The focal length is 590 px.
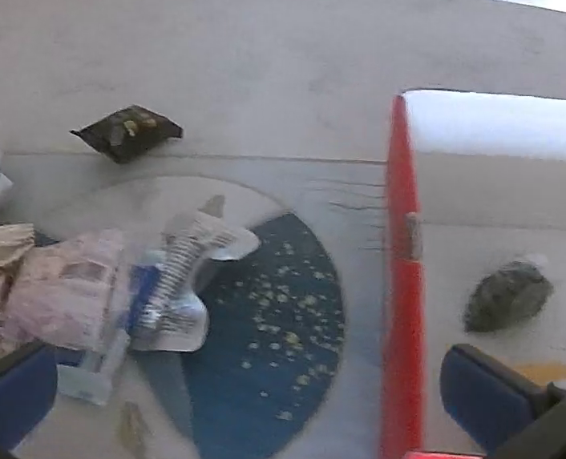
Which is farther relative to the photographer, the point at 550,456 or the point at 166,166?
the point at 166,166

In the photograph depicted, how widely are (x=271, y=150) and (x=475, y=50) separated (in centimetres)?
23.0

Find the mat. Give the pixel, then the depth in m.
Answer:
(265, 344), 0.324 m

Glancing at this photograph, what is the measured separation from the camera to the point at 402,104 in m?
0.293

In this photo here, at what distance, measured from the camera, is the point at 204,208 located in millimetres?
392

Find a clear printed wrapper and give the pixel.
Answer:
(170,293)

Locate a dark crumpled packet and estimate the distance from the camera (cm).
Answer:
(510,296), 30.8 cm

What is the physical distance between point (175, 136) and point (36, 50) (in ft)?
0.733

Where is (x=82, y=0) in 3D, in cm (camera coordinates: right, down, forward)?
(-22.7, -26.0, 57.4)

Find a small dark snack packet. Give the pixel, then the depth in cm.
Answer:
[127, 132], 40.7 cm

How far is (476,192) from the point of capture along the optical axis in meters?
0.338

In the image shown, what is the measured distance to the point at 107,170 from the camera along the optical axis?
417 millimetres

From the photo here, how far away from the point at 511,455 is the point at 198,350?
0.271 m

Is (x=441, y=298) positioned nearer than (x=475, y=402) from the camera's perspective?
No

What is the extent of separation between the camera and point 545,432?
0.070 meters

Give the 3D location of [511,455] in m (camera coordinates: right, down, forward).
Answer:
(0.030, 0.030, 0.066)

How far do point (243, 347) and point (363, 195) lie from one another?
0.140 metres

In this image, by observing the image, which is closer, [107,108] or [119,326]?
[119,326]

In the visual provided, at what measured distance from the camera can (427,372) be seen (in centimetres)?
30.9

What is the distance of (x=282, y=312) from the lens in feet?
1.108

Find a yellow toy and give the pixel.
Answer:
(558, 371)

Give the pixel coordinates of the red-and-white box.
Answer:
(406, 304)

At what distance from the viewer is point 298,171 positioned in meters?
0.410
